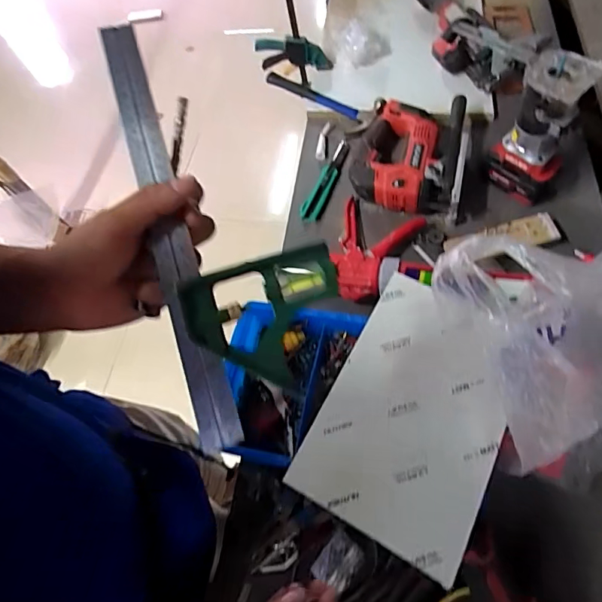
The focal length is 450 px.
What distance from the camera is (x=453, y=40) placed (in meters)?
0.793

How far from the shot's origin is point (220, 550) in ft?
2.042

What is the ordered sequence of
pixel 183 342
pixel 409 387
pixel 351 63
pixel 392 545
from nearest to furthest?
pixel 183 342
pixel 392 545
pixel 409 387
pixel 351 63

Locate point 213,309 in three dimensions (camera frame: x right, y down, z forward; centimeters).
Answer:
(-5.5, 0.3, 30.6)

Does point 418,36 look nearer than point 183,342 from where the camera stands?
No

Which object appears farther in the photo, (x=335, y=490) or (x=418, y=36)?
(x=418, y=36)

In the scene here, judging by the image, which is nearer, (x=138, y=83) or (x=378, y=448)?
(x=138, y=83)

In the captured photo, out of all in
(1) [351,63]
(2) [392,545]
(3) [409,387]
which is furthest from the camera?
(1) [351,63]

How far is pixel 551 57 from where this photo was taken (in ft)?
1.848

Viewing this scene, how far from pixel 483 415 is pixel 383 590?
23.5 centimetres

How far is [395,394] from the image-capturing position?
0.578m

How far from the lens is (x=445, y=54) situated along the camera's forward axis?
848mm

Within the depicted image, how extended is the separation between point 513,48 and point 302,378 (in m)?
0.574

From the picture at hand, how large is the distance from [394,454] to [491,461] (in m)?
0.110

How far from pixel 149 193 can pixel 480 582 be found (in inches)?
21.51

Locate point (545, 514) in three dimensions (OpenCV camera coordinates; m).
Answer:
(0.310, 0.260, 0.588)

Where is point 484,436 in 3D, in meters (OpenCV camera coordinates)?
(0.217, 0.153, 0.541)

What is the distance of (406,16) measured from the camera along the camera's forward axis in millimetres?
960

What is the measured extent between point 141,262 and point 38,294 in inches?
2.51

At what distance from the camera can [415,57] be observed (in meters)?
0.893

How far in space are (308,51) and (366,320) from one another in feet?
2.083

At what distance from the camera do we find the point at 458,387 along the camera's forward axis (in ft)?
1.859

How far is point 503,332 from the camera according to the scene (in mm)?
558
